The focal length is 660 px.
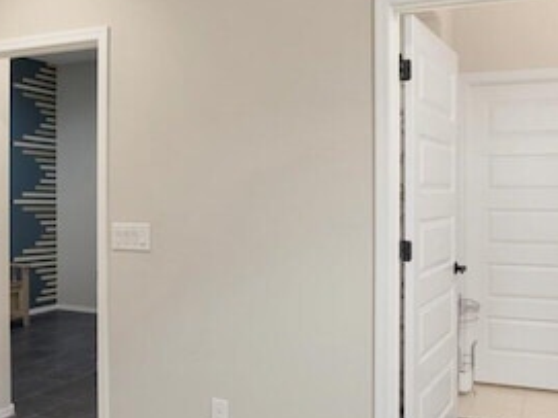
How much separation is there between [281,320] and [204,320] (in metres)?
0.38

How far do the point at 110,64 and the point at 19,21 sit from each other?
66 cm

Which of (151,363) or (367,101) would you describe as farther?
(151,363)

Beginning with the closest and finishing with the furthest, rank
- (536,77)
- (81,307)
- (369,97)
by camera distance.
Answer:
(369,97), (536,77), (81,307)

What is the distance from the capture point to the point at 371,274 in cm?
264

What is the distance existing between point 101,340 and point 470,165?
2.75m

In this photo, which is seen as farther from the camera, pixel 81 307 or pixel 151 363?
pixel 81 307

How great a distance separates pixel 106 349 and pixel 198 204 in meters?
0.87

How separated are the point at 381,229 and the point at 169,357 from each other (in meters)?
1.19

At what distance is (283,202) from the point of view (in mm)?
2811

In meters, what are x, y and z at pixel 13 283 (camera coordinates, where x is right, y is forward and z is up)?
(-2.65, 6.66, -0.74)

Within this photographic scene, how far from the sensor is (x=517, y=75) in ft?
14.4

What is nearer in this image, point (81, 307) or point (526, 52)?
point (526, 52)

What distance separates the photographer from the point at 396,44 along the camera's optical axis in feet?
8.68

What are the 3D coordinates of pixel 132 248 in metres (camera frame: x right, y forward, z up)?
(-0.69, 3.16, -0.19)

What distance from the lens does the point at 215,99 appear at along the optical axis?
296 cm

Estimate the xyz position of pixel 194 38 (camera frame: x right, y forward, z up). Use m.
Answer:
(-0.38, 3.00, 0.78)

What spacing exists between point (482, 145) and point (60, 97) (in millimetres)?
5197

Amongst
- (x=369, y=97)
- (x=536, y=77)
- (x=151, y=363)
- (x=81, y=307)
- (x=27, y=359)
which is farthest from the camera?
(x=81, y=307)

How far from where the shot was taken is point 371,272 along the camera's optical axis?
2639 millimetres

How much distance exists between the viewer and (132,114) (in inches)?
124

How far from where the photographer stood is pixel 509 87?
14.6 ft

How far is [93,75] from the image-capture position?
7.57 m
